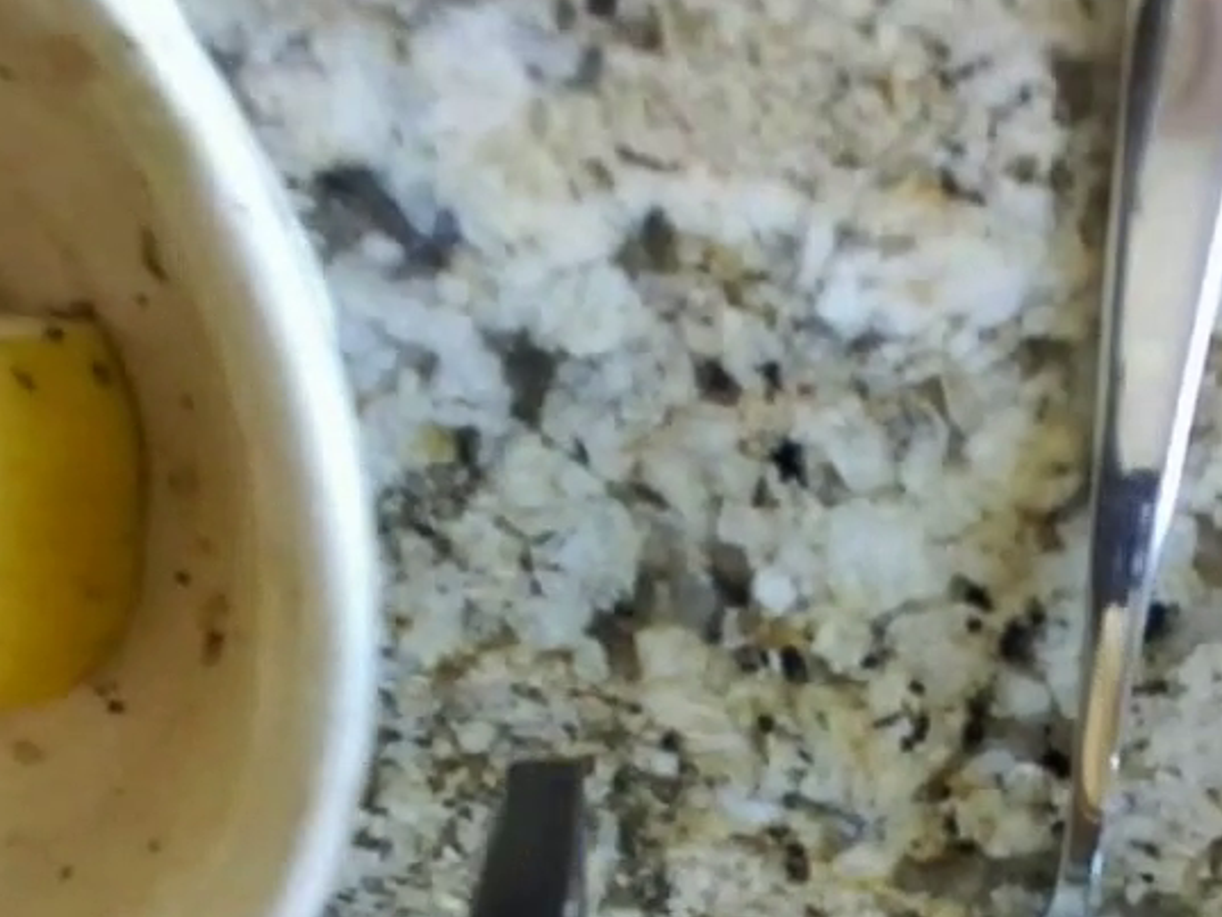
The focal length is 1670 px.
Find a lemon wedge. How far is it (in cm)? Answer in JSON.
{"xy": [48, 519], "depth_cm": 22.8}
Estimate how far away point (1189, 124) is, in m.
0.22
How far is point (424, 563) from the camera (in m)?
0.25
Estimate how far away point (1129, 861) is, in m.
0.27
